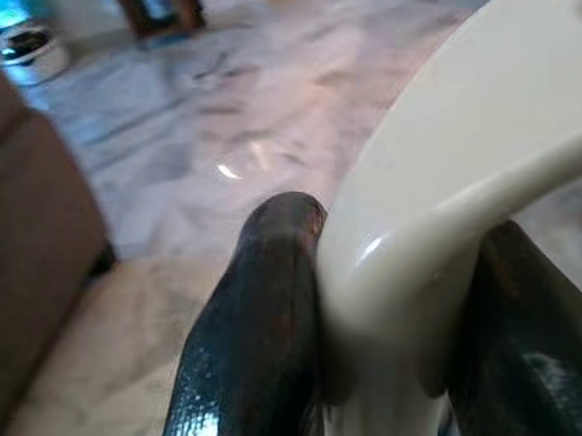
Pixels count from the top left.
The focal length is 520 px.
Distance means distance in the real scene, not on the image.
Operator: Measure the spot at pixel (352, 276) to the spot at pixel (577, 225), straight line.
Robot: 112.8 cm.
Operator: Could you figure out which of the spot at pixel (577, 225) and the spot at pixel (352, 276) is farther away?
Robot: The spot at pixel (577, 225).
Operator: The spot at pixel (380, 430) is how far from the camera?
Robot: 8.0 cm.
